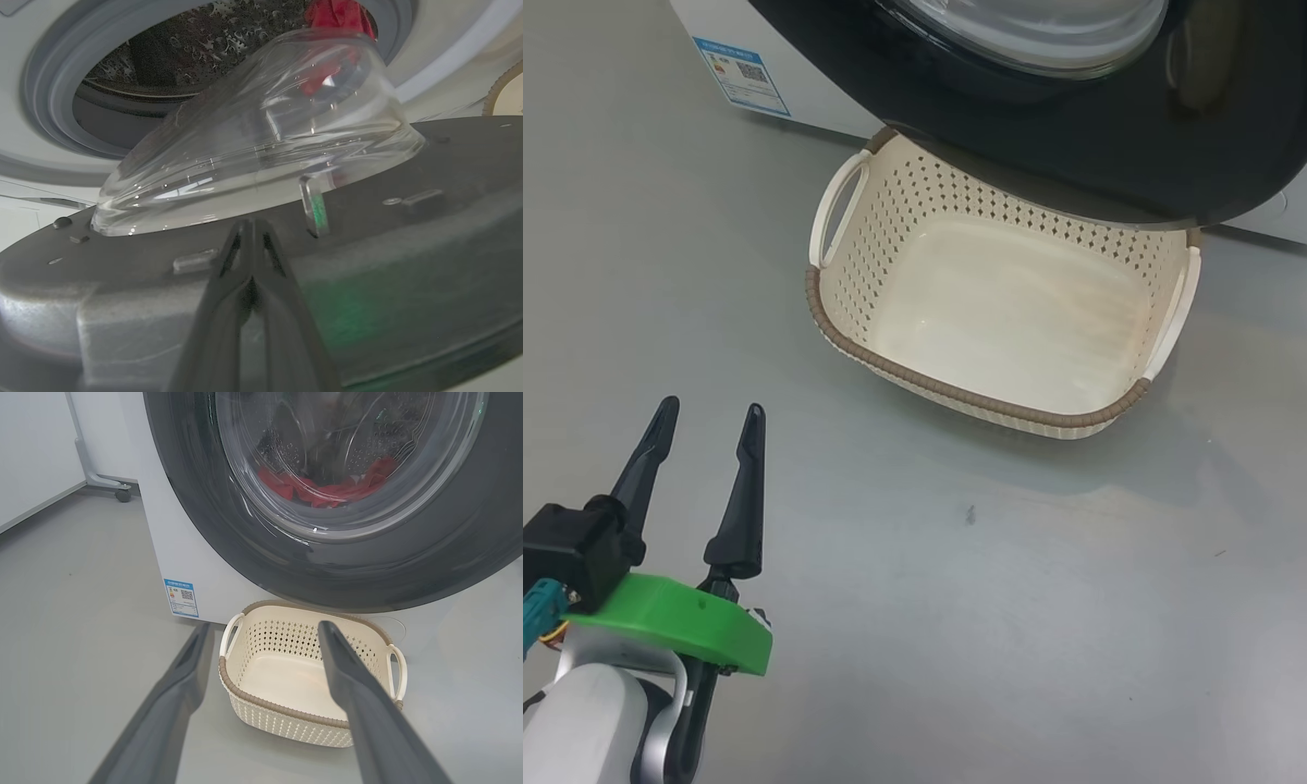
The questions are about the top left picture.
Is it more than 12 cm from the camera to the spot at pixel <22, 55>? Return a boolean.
True

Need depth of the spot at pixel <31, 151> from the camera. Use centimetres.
27.6 cm

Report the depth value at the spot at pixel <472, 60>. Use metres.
0.334 m

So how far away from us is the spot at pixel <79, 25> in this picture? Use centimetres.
15.9 cm

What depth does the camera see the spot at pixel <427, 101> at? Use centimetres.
44.1 cm

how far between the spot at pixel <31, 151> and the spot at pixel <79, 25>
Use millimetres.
170 mm

